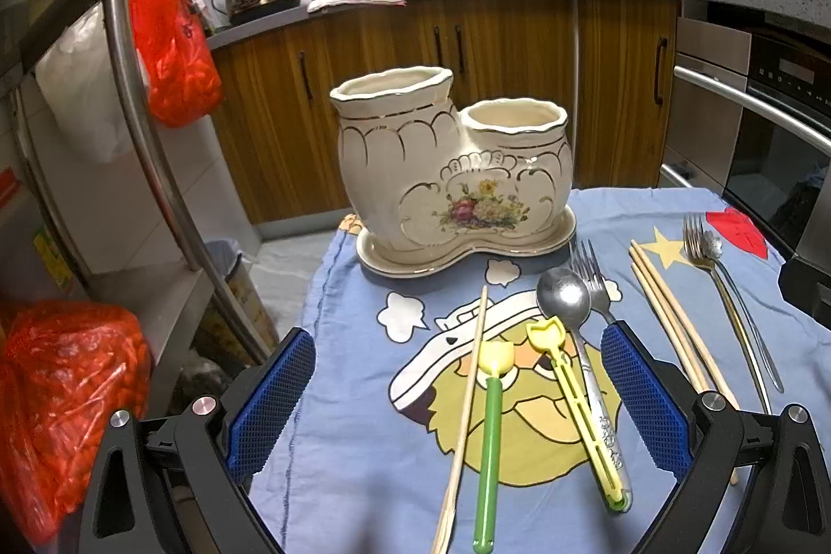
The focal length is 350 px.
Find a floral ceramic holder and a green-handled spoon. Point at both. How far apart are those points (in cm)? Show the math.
Floral ceramic holder: pixel (440, 184), depth ≈ 23.0 cm
Green-handled spoon: pixel (498, 354), depth ≈ 22.1 cm
Gap in the image plane ≈ 11.8 cm
Depth gap = 23.0 - 22.1 = 0.9 cm
Distance = √(gap in the image plane² + depth gap²) = √(11.8² + 0.9²) = 11.8 cm
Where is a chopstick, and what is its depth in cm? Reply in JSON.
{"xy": [447, 515], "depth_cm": 13.3}
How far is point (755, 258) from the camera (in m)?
0.254
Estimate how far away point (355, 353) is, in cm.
22.7
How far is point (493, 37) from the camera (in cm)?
94.9
